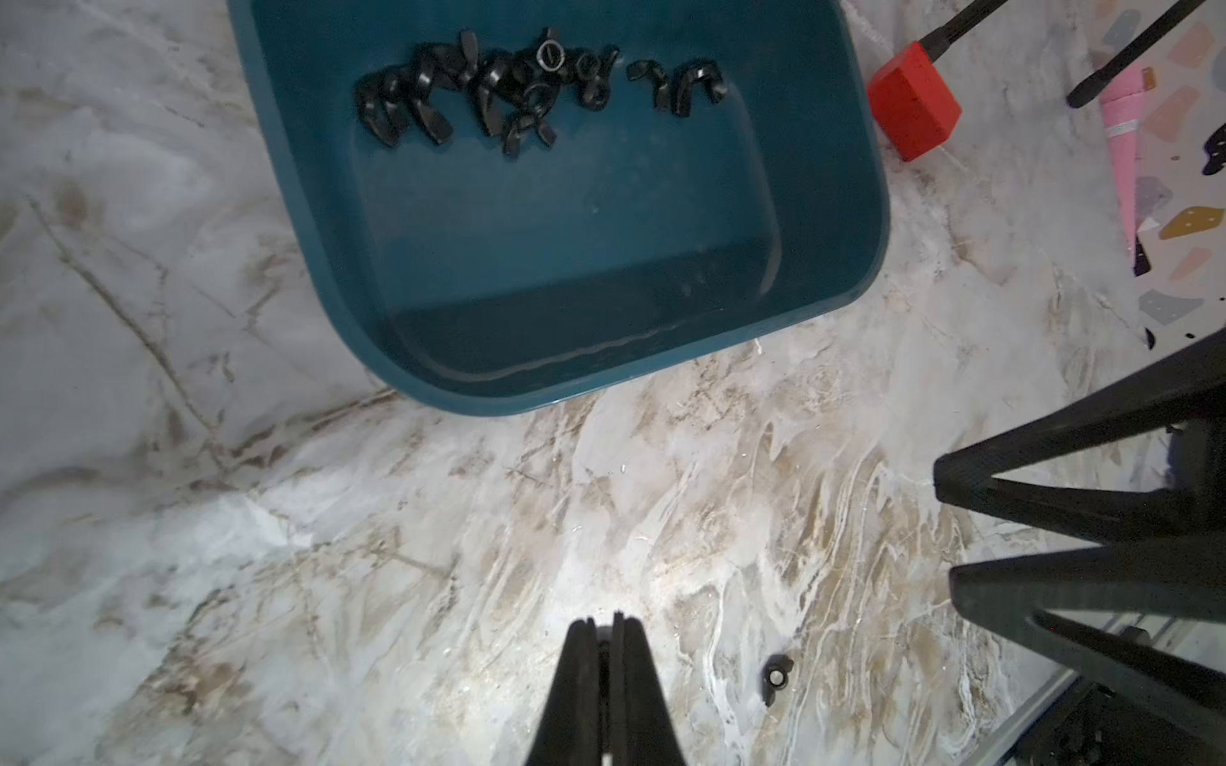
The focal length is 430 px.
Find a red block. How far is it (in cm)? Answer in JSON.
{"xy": [913, 102], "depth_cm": 27.9}
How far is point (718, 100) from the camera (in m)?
0.243
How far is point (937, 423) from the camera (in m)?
0.307
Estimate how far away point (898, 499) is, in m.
0.288
